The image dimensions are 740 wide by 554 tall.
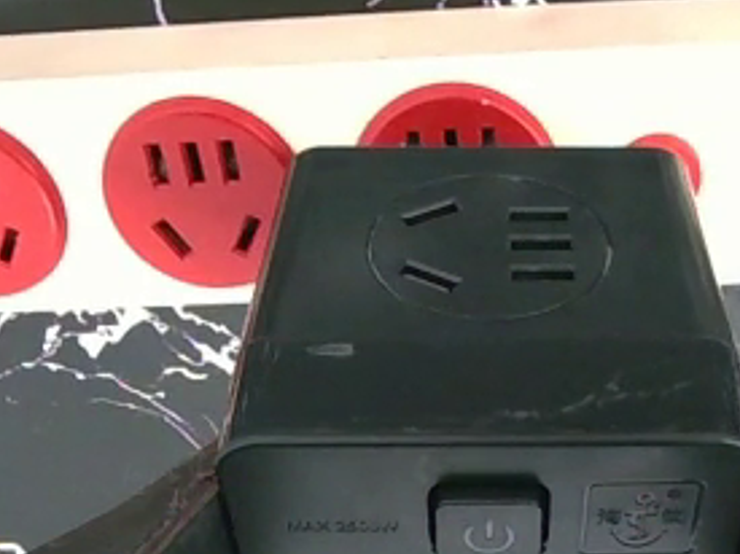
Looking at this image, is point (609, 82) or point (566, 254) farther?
point (609, 82)

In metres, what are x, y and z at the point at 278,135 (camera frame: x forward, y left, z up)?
(0.185, 0.015, 0.024)

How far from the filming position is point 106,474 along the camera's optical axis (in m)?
0.269

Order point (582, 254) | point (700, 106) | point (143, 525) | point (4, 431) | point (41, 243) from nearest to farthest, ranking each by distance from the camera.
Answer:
point (143, 525)
point (582, 254)
point (700, 106)
point (41, 243)
point (4, 431)

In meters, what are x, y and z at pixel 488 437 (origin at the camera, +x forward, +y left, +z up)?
(0.110, -0.013, -0.017)

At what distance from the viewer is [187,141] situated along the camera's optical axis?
0.614 ft

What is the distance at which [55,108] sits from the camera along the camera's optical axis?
0.189 metres

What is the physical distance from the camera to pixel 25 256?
202mm

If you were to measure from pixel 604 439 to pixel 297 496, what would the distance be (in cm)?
3.4

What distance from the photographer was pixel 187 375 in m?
0.251

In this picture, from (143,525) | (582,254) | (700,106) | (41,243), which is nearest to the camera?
(143,525)

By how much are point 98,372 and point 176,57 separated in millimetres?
93

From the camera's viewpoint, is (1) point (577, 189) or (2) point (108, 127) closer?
(1) point (577, 189)

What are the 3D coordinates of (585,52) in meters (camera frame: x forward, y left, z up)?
(0.172, -0.036, 0.037)

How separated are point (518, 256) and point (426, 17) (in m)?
0.077

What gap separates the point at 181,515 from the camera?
10.9 centimetres

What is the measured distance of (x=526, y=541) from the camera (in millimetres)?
116

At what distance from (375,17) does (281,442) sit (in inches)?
4.21

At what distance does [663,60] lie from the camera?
170mm

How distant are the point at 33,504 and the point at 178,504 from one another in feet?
0.588

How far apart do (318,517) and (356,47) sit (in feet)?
0.310

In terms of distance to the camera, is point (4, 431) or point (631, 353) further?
point (4, 431)

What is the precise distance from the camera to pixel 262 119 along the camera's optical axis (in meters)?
0.185
